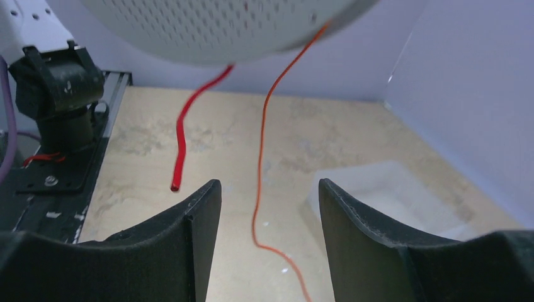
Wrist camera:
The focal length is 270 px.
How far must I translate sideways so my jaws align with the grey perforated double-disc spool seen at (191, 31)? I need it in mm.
left 33 mm

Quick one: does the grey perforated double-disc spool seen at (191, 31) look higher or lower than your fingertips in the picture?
higher

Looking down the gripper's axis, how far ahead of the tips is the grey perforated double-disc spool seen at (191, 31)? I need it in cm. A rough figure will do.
~3 cm

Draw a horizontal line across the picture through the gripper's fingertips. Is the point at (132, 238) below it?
yes

